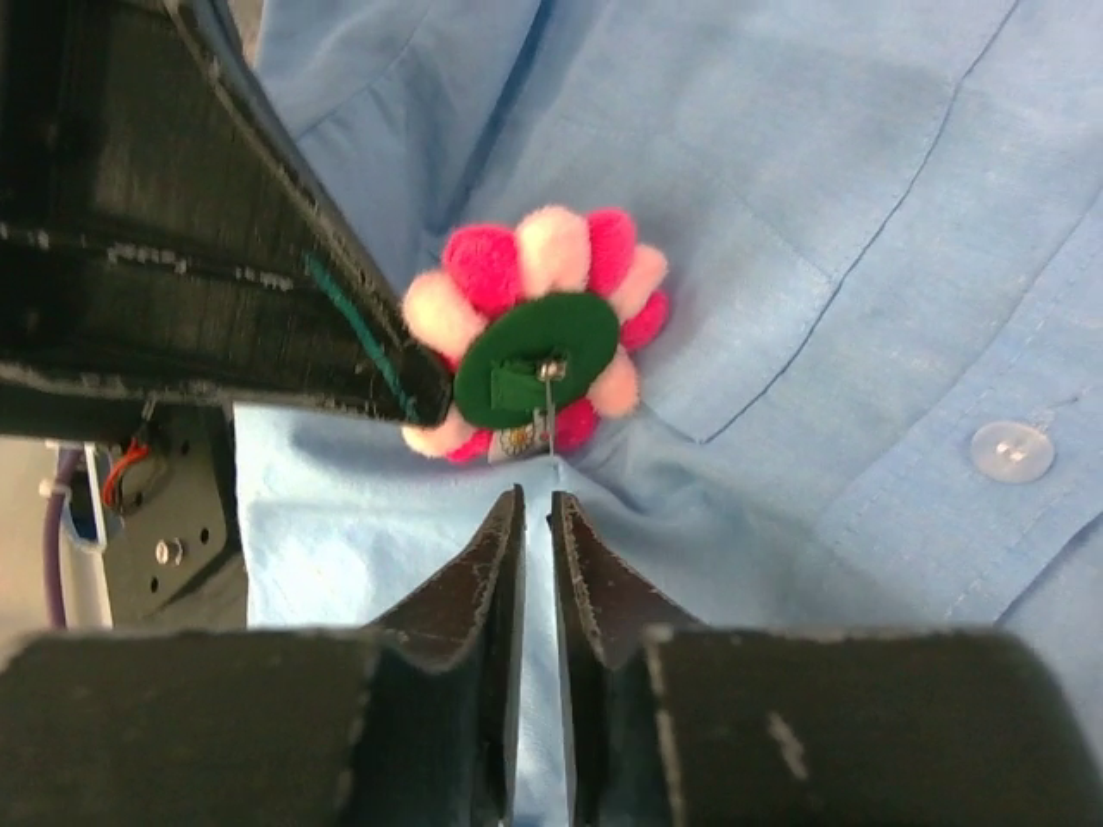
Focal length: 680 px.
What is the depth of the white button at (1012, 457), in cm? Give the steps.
Actual span ≈ 1.0 cm
Edge pixels: (1012, 422), (1012, 483)
Span in pixels = 483 − 422 = 61 px
Depth = focal length × actual span / span in pixels = 680 × 1.0 / 61 = 11.1 cm
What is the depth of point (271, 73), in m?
0.186
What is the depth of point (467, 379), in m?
0.140
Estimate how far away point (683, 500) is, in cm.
14.6
